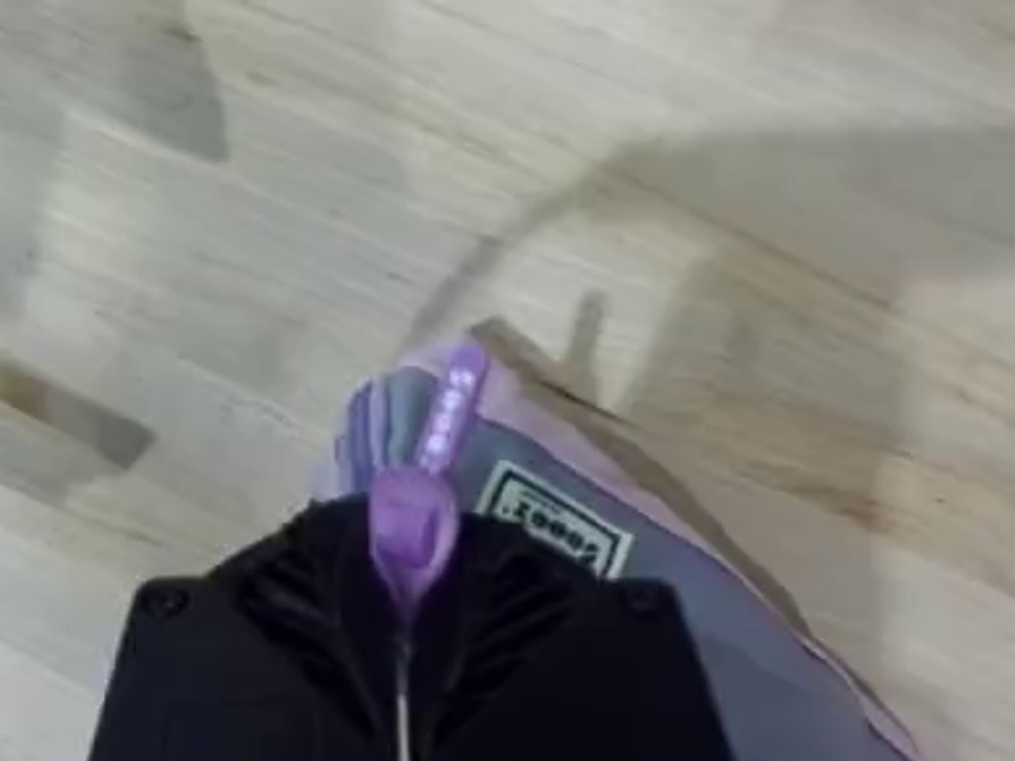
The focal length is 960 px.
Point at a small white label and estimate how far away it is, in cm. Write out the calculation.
Location: (524, 500)
Endpoints: (487, 482), (625, 556)
Apparent span = sqrt((625 - 487)^2 + (556 - 482)^2) = 157 px
Physical span ≈ 3.8 cm
Distance from the camera = focal length * physical span / apparent span = 960 * 3.8 / 157 = 23.2 cm
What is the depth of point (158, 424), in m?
0.343
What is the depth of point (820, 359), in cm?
28.8
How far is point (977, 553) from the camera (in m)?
0.287
